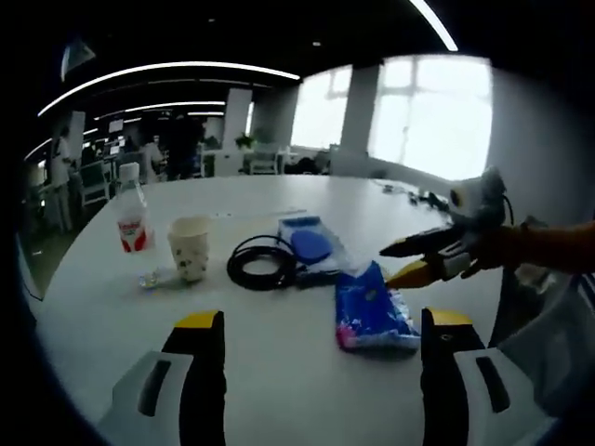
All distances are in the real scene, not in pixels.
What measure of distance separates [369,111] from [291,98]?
2.596 metres

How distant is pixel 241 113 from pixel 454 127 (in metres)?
5.223

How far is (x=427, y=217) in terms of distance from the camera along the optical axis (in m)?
0.759

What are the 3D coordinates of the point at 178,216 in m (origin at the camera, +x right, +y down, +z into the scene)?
(-0.375, -0.034, 0.439)

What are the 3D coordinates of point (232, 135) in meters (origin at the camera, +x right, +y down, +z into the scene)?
(-2.352, -2.599, 4.696)

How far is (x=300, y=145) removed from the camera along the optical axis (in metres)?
4.116

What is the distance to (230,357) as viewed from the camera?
0.157 metres

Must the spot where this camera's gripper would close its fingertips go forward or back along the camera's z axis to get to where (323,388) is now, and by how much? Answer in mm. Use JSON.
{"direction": "forward", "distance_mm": 18}

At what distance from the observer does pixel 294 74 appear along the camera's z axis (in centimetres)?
339.0

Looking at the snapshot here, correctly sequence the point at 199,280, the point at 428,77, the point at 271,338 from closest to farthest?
the point at 271,338 → the point at 199,280 → the point at 428,77

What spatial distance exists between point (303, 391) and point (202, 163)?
3.112 m

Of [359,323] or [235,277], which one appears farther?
[235,277]

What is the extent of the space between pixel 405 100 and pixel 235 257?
111.17 inches

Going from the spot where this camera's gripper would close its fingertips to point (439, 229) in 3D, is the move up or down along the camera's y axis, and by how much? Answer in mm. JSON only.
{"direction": "up", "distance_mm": 50}

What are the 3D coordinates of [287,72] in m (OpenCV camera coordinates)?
(-0.642, -3.364, 3.257)

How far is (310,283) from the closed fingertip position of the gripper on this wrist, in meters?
0.174

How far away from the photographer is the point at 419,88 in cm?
183.8

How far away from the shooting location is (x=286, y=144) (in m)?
4.556

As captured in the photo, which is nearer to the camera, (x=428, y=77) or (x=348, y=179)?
(x=348, y=179)

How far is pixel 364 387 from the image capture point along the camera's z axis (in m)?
0.145

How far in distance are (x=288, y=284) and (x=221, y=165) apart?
3084 mm

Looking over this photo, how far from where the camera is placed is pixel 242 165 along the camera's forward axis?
2.994 m

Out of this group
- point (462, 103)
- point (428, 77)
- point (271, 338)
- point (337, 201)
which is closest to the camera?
point (271, 338)

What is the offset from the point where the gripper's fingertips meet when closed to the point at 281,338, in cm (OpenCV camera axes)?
(-3.8, 7.3, 7.0)

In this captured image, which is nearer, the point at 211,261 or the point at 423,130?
the point at 211,261

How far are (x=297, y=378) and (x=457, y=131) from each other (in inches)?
99.17

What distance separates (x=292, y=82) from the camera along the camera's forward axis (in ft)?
13.162
